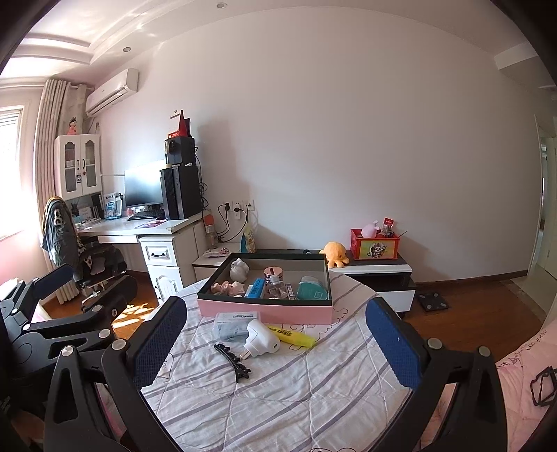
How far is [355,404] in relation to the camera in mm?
206

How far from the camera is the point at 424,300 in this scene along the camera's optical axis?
1.370 metres

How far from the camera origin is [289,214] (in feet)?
5.096

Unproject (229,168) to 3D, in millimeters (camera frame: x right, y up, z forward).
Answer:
(-332, 523, 1525)

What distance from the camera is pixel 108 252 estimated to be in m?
1.372

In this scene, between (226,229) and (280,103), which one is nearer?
(280,103)

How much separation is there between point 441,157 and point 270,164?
1370 mm

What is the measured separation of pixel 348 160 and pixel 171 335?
152.7 centimetres

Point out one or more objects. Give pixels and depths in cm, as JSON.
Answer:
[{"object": "yellow highlighter", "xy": [296, 336], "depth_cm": 34.3}, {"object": "round tabletop", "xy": [278, 389], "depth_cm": 25.1}, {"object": "black hair clip", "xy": [232, 362], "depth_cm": 29.5}, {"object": "pink-sided tray", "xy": [264, 313], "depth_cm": 40.0}]

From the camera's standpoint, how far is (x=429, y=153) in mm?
1232

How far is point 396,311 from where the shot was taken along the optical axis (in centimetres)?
122.7

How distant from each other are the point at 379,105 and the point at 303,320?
1.568 metres

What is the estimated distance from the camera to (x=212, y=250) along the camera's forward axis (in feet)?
4.981

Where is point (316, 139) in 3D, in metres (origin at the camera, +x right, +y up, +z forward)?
(0.293, 0.686, 1.372)

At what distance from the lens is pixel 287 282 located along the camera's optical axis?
54.9 centimetres

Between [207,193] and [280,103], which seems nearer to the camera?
[280,103]

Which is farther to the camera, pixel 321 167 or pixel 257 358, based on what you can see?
pixel 321 167

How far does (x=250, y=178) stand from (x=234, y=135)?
0.356 m
